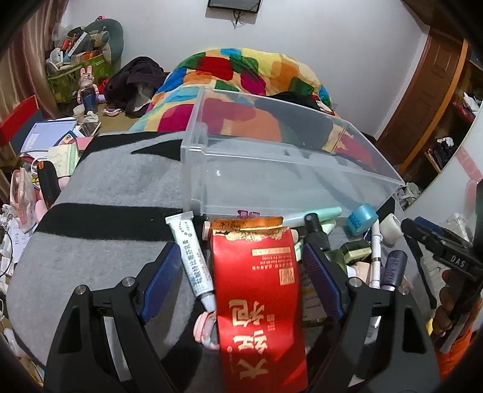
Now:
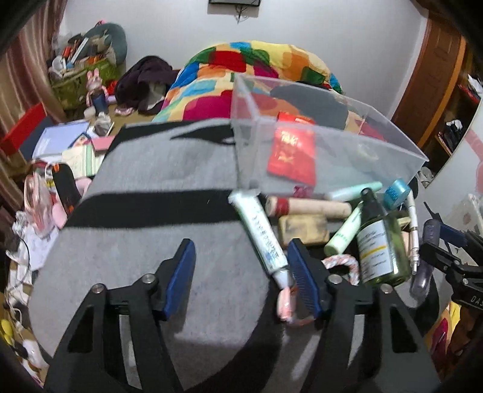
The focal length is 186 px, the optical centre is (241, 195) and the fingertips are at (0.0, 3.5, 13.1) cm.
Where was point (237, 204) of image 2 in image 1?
[172, 226]
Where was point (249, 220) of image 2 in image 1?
[180, 243]
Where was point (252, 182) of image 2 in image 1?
[192, 203]
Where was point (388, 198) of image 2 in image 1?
[351, 224]
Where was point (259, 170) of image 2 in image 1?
[199, 191]
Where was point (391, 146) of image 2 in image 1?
[356, 171]
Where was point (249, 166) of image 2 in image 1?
[187, 187]
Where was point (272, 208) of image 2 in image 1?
[204, 233]
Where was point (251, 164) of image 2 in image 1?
[189, 186]
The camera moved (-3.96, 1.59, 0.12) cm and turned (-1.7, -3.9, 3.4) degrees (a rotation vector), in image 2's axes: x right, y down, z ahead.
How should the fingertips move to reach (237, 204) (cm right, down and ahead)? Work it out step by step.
In image 1: (172, 226)
Lens distortion: small
With the camera's turn undone = (172, 226) rotated by (1.7, 3.9, -3.4) degrees = (188, 223)
Disparity in x = 188 - 237 = -49 px
Pixels from centre = 188 - 241 = -53 px
Depth = (focal length * move right - pixels from centre * move ahead) / disparity = (186 * (-3.96) - (-53) * 0.12) / (-49) = (-736.56 - (-6.36)) / (-49) = -730.2 / (-49) = 14.9 cm
Right of the camera = (x - centre x) * depth / focal length = (237 - 241) * 14.9 / 186 = -0.3 cm
Down from the camera = (y - centre y) * depth / focal length = (204 - 195) * 14.9 / 186 = 0.7 cm
Offset = (right, down, depth) - fingertips = (-0.3, 0.7, 14.9) - (0.0, 3.5, 13.1) = (-0.3, -2.8, 1.8) cm
Between the fingers? no
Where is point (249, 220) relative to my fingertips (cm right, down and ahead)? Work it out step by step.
In image 1: (180, 243)
Lens distortion: small
With the camera's turn undone = (180, 243) rotated by (1.7, 3.9, -3.4) degrees = (197, 239)
Disparity in x = 197 - 249 = -52 px
Pixels from centre = 197 - 241 = -44 px
Depth = (focal length * move right - pixels from centre * move ahead) / disparity = (186 * (-3.96) - (-44) * 0.12) / (-52) = (-736.56 - (-5.28)) / (-52) = -731.28 / (-52) = 14.1 cm
Right of the camera = (x - centre x) * depth / focal length = (249 - 241) * 14.1 / 186 = 0.6 cm
Down from the camera = (y - centre y) * depth / focal length = (220 - 195) * 14.1 / 186 = 1.9 cm
Offset = (right, down, depth) - fingertips = (0.6, 1.9, 14.1) - (0.0, 3.5, 13.1) = (0.6, -1.6, 1.0) cm
Between the fingers? maybe
